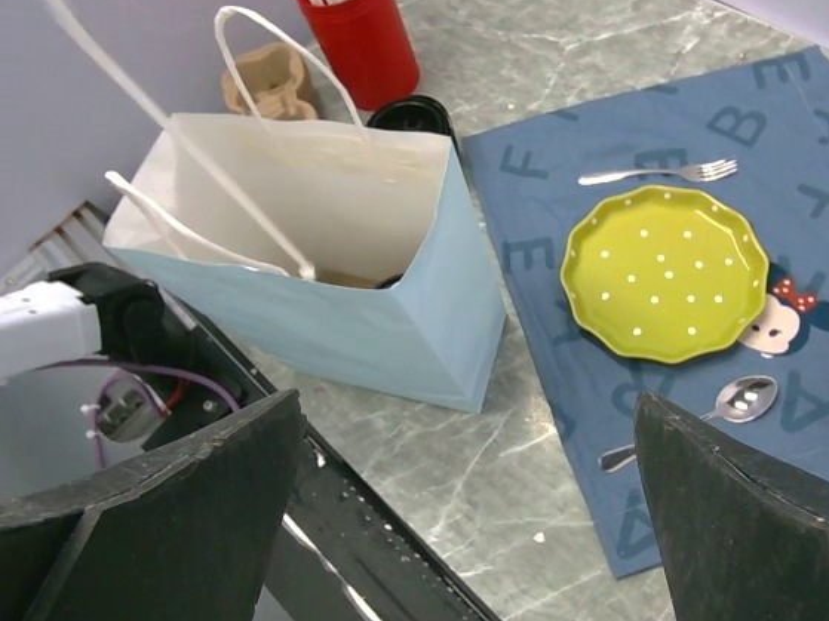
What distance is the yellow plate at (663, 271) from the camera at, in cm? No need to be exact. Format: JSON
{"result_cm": 58}
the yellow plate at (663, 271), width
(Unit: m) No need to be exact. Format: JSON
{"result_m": 0.19}
